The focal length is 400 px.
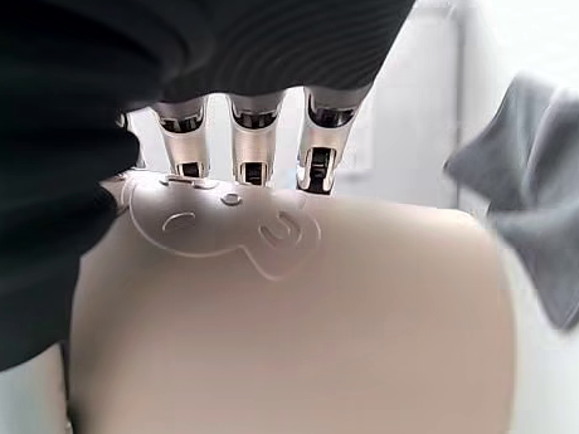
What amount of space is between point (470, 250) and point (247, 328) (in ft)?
0.186

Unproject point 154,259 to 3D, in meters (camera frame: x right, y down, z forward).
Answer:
(-0.034, 0.011, 0.097)

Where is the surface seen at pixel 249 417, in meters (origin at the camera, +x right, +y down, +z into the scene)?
(-0.009, 0.047, 0.089)

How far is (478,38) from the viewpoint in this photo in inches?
24.64

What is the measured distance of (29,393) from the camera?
0.225ft

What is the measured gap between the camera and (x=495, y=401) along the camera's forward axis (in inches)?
3.58

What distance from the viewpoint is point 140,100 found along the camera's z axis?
6.3 centimetres

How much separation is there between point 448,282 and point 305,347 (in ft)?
0.123

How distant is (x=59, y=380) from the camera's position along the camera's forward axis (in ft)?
0.249

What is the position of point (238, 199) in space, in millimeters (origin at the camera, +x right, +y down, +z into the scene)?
(-14, -5, 105)

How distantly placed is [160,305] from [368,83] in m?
0.074

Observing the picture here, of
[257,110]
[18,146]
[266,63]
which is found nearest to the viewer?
[18,146]

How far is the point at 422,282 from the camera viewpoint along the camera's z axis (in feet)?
0.326

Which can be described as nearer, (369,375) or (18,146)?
(18,146)

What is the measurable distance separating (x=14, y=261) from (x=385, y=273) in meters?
0.079

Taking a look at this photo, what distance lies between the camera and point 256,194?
10.7 cm

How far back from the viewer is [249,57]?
77 millimetres

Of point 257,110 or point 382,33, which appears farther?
point 257,110

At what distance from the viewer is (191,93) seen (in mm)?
85

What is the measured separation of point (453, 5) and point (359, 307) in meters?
0.726

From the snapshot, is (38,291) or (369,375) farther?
(369,375)

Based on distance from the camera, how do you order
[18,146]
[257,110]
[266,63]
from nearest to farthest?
1. [18,146]
2. [266,63]
3. [257,110]

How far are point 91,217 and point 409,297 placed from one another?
2.88 inches
